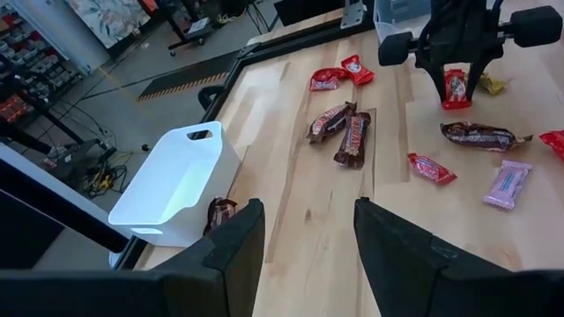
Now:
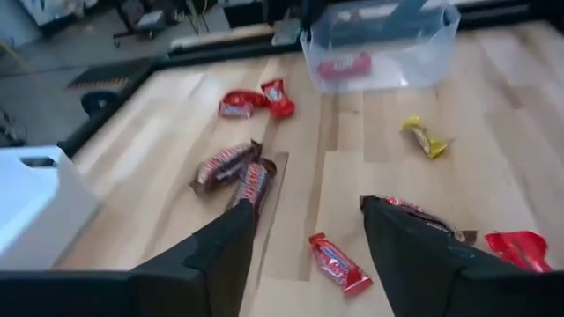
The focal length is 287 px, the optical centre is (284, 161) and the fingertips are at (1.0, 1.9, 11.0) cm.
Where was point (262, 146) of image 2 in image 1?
[356, 105]
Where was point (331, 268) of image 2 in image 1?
[426, 170]
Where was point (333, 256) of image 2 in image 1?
[426, 163]
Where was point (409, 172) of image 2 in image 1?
[476, 106]
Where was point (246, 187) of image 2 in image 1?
[353, 131]
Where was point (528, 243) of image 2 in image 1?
out of view
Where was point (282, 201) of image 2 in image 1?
[378, 139]
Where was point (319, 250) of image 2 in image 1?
[415, 162]
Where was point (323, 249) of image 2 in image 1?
[418, 160]
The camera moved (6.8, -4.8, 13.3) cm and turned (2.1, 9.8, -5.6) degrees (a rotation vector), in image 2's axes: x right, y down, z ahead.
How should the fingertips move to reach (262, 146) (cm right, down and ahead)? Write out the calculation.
In image 1: (356, 105)
Lens distortion: small
Corrected for the turn = (356, 105) rotated by (-2.1, -9.8, 5.6) degrees = (310, 122)
Disparity in x = 310 − 262 = 48 px
Pixels from centre = 310 − 284 = 26 px
Depth = (focal length × move right − pixels from centre × move ahead) ÷ disparity = (287 × 6.8 − 26 × 13.3) ÷ 48 = (1951.6 − 345.8) ÷ 48 = 1605.8 ÷ 48 = 33.5 cm
Right of the camera = (x − centre x) × depth ÷ focal length = (262 − 284) × 33.5 ÷ 287 = -2.6 cm
Down from the camera = (y − centre y) × depth ÷ focal length = (146 − 161) × 33.5 ÷ 287 = -1.8 cm
Offset = (right, down, depth) − fingertips = (-2.6, -1.8, 33.5) − (1.0, 1.9, 11.0) = (-3.6, -3.7, 22.5) cm
Between the fingers? no
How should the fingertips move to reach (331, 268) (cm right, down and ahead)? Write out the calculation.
In image 1: (426, 170)
Lens distortion: small
Corrected for the turn = (426, 170) rotated by (-2.1, -9.8, 5.6) degrees = (368, 190)
Disparity in y = 190 − 268 = -78 px
Pixels from centre = 190 − 161 = 29 px
Depth = (focal length × move down − pixels from centre × move ahead) ÷ disparity = (287 × (-4.8) − 29 × 13.3) ÷ (-78) = (-1377.6 − 385.7) ÷ (-78) = -1763.3 ÷ (-78) = 22.6 cm
Right of the camera ≈ 3.8 cm
Down from the camera ≈ 8.6 cm
Offset = (right, down, depth) − fingertips = (3.8, 8.6, 22.6) − (1.0, 1.9, 11.0) = (2.8, 6.7, 11.6) cm
Between the fingers? no
